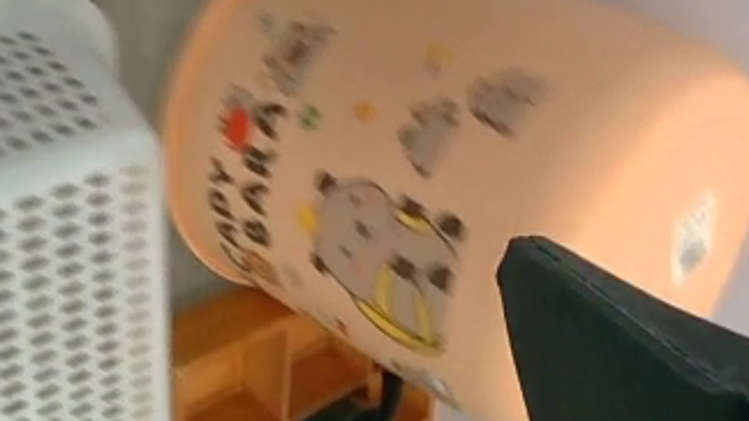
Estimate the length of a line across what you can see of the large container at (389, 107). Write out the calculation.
Real size ≈ 30.2 cm
Edge pixels: (192, 32), (717, 295)
Apparent size = √((717 − 192)² + (295 − 32)²) = 587 px
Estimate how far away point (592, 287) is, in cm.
11.4
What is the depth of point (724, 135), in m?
0.396
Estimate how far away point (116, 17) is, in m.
0.471
